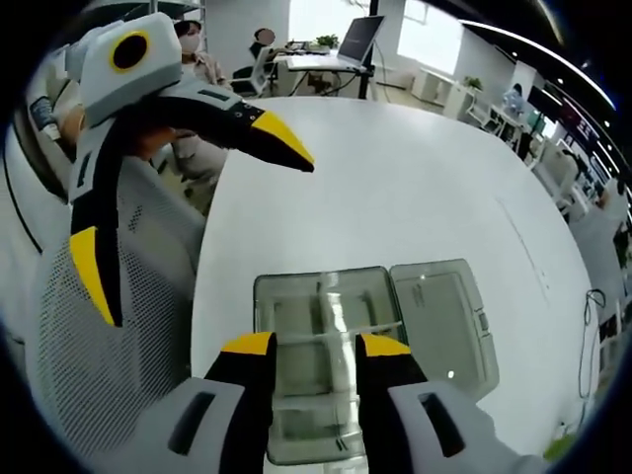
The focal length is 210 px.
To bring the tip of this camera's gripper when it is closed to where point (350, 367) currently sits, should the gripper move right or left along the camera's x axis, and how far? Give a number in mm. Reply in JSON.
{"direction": "right", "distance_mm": 26}

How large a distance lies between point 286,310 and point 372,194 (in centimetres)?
20.4

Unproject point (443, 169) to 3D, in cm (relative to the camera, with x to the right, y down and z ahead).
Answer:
(26.8, -15.2, 36.3)

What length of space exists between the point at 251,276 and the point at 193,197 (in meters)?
1.410

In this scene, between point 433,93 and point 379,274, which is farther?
point 433,93

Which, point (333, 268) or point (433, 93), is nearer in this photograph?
point (333, 268)

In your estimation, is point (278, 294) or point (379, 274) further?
point (278, 294)

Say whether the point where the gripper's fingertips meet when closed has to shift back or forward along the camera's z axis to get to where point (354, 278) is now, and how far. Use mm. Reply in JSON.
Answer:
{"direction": "forward", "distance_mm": 54}

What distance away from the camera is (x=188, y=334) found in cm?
19.2

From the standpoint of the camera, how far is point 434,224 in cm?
27.1

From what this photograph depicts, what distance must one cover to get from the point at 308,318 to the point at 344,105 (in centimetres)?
58.6

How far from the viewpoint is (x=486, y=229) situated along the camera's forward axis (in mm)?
276

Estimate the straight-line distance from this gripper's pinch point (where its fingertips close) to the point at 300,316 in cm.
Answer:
7.0

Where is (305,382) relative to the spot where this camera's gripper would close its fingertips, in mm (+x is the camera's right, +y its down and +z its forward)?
(-14, 65, 30)

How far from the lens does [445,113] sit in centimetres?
262.5

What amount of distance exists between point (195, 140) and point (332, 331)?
0.959 m

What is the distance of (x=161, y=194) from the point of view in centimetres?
18.7

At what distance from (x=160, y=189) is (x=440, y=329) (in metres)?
0.331

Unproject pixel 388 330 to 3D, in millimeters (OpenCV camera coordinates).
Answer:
(64, 79, 166)

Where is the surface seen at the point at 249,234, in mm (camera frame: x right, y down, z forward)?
(-82, -8, 243)

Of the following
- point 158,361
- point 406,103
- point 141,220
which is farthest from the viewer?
point 406,103

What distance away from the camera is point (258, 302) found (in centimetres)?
15.6

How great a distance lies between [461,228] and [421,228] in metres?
0.083

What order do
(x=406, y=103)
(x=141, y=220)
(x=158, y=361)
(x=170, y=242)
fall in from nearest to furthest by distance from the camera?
(x=158, y=361) < (x=141, y=220) < (x=170, y=242) < (x=406, y=103)

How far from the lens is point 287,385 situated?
6.01 inches

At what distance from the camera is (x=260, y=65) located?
163.2cm

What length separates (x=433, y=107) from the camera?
10.029 ft
